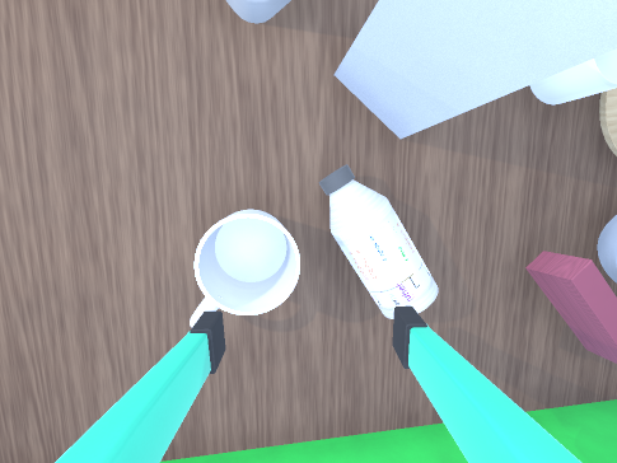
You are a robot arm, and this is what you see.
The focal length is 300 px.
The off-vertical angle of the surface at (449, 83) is 0°.
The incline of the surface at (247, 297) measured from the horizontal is 90°.
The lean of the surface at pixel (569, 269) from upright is 0°.
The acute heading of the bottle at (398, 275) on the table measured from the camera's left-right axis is 57°.
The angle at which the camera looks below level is 79°.
